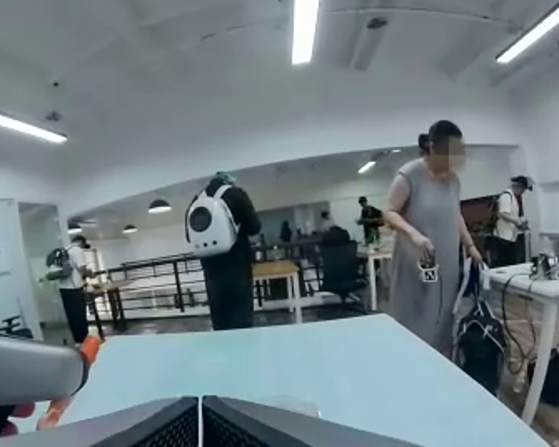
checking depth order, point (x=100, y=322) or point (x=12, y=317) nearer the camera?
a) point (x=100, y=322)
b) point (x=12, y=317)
b)
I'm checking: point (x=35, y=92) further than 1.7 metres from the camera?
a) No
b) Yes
b)
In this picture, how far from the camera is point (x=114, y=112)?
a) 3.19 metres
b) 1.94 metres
a)
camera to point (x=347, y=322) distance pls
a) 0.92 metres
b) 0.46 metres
a)
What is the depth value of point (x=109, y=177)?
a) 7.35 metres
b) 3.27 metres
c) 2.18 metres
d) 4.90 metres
b)
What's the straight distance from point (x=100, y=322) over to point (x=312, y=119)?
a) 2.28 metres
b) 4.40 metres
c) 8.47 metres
b)
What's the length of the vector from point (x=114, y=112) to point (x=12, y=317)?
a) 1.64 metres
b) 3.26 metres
b)
